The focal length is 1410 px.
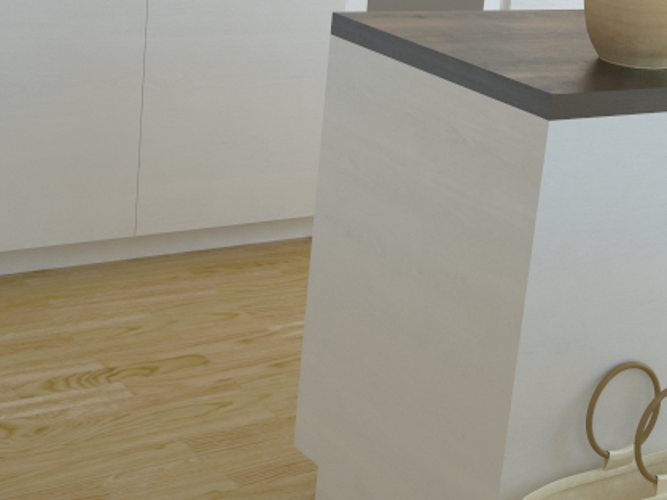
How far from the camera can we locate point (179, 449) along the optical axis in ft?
9.63

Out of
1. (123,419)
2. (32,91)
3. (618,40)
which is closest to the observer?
(618,40)

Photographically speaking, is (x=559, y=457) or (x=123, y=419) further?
(x=123, y=419)

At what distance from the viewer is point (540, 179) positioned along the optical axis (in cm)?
206

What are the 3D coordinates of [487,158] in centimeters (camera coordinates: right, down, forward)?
(24, -14, 216)

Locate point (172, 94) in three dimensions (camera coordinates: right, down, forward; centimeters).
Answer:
(-42, -41, 374)

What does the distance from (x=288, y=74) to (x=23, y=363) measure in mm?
1139

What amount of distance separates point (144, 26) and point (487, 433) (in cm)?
179

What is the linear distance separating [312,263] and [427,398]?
1.31ft

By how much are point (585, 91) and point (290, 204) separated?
6.78 ft

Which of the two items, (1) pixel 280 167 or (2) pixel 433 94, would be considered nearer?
(2) pixel 433 94

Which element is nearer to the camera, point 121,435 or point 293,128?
point 121,435

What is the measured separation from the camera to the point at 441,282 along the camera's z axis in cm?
230

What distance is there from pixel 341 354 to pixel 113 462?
1.88ft

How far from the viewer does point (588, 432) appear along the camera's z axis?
2.28m

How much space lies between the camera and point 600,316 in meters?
2.23

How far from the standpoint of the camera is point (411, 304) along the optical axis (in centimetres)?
238

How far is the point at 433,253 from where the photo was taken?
2.31 m

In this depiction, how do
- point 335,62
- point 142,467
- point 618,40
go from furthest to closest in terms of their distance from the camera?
point 142,467 → point 335,62 → point 618,40

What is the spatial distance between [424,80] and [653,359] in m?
0.60

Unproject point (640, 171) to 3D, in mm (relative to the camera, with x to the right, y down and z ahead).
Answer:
(481, -123, 2173)

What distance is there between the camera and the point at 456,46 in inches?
90.2

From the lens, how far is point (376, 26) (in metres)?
2.40
